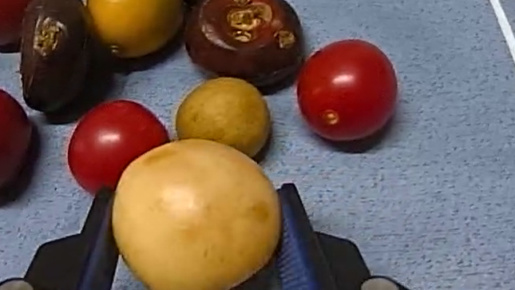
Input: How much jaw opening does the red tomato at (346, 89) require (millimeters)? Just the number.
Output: 30
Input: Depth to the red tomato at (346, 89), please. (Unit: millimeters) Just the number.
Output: 135
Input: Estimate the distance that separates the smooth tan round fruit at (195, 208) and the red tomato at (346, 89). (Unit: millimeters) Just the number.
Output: 62
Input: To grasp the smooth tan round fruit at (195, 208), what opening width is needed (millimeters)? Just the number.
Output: 35
